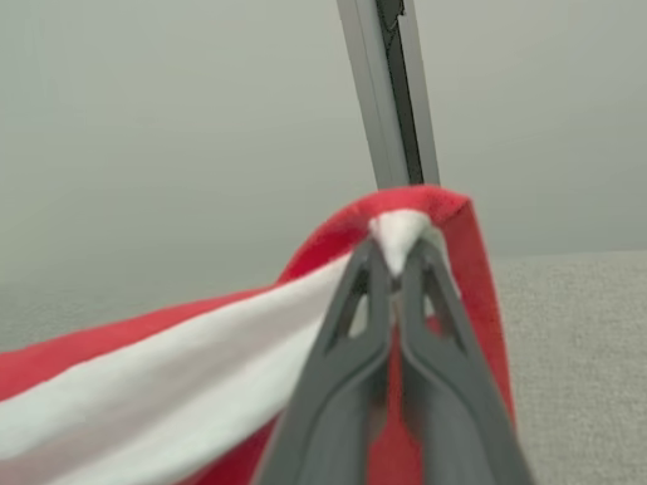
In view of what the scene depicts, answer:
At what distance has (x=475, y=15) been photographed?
576mm

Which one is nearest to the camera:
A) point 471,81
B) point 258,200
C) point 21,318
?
point 21,318

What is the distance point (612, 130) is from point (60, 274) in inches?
28.64

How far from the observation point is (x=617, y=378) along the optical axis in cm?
25.7

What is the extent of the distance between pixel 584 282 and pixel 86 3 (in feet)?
1.952

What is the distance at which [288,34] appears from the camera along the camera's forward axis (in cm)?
63.5

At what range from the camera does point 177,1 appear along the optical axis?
65.0 centimetres

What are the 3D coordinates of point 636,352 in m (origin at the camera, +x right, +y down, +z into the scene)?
(0.144, 0.051, 0.269)

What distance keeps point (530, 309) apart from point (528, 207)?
1.205 ft

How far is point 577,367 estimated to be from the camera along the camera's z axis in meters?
0.269

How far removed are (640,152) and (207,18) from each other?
1.527 feet

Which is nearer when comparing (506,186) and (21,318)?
(21,318)

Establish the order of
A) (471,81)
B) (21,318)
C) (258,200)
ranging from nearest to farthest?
(21,318) < (471,81) < (258,200)

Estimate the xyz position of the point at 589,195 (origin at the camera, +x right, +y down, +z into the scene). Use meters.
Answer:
(0.284, -0.051, 0.627)

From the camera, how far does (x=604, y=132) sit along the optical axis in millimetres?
590

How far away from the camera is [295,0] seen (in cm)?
61.6

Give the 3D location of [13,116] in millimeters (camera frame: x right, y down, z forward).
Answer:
(-368, -152, 779)

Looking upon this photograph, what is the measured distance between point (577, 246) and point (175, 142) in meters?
0.473

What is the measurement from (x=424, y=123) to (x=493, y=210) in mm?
125

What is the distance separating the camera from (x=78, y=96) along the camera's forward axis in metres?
0.738

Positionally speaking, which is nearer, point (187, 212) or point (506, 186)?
point (506, 186)

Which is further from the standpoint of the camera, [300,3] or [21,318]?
[300,3]

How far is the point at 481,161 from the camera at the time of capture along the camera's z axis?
0.647 metres
